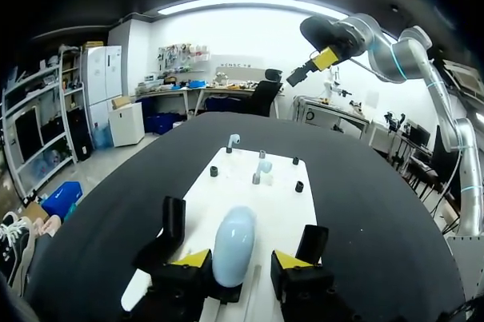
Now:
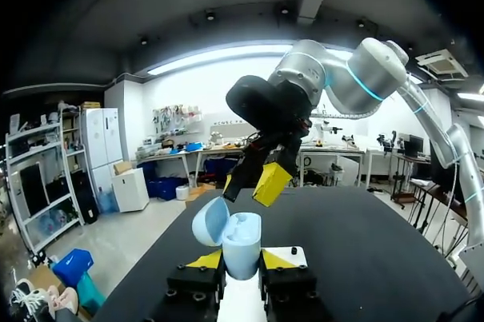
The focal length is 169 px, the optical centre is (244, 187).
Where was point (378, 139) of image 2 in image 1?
[386, 116]
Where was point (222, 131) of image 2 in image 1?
[227, 73]
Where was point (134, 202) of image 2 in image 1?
[130, 136]
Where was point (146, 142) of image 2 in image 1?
[148, 78]
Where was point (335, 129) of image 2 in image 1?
[344, 93]
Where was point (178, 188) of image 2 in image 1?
[175, 124]
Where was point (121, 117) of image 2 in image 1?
[124, 54]
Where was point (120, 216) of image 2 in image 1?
[114, 150]
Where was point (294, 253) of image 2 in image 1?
[293, 162]
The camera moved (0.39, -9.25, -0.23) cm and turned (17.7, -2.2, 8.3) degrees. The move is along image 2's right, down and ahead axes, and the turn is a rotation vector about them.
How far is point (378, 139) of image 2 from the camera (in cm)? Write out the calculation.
Match in image 1: (386, 116)
Lens distortion: too large to triangulate
Depth by eye ≈ 224.3 cm
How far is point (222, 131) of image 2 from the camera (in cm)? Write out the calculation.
Match in image 1: (227, 73)
Lens distortion: too large to triangulate
Depth by eye ≈ 299.9 cm
